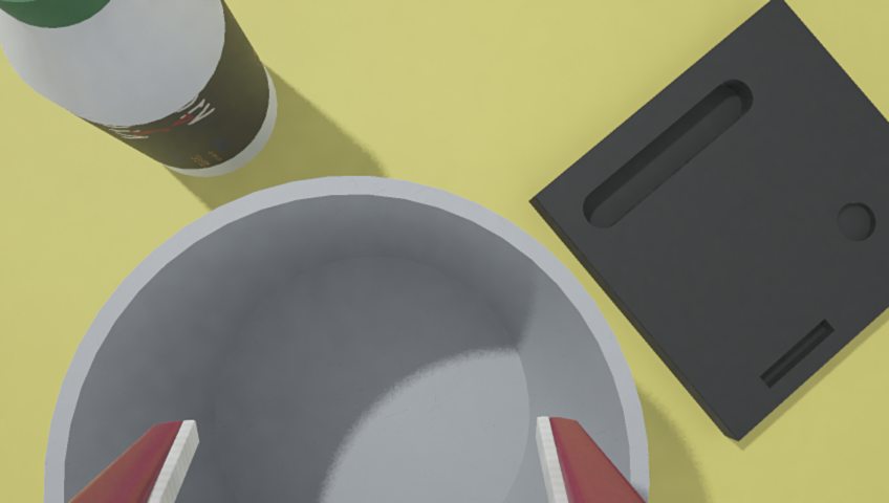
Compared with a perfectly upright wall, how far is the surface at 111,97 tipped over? 28°
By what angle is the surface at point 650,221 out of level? 0°
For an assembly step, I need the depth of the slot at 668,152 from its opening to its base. 9 millimeters
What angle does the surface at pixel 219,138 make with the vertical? 0°
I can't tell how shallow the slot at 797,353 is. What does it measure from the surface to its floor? 5 millimeters
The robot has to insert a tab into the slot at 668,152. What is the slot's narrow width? 14 millimeters
